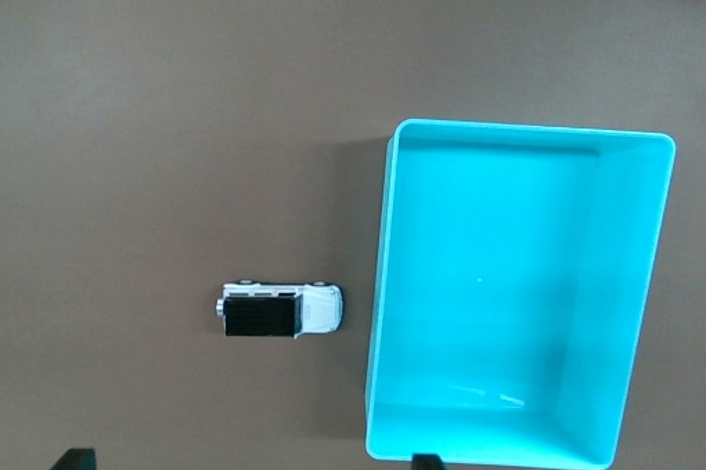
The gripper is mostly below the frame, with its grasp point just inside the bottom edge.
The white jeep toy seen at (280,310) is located 380 mm from the end effector's fingertips.
